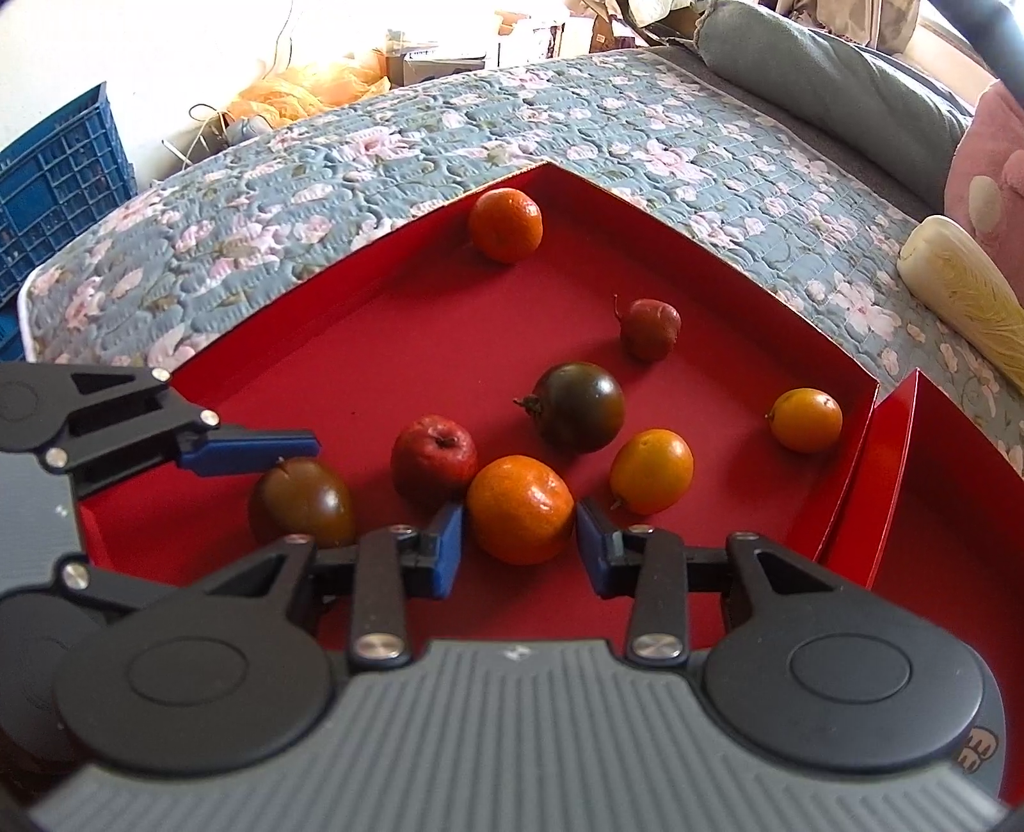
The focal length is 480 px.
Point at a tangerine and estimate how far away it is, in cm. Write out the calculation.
Pixel: (520, 509)
Endpoints: (520, 455), (520, 566)
Apparent size = 566 − 455 = 111 px
Real size ≈ 3.5 cm
Depth = focal length × real size / apparent size = 480 × 3.5 / 111 = 15.1 cm
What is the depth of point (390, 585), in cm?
7.4
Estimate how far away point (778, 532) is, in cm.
18.7
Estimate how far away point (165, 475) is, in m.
0.17
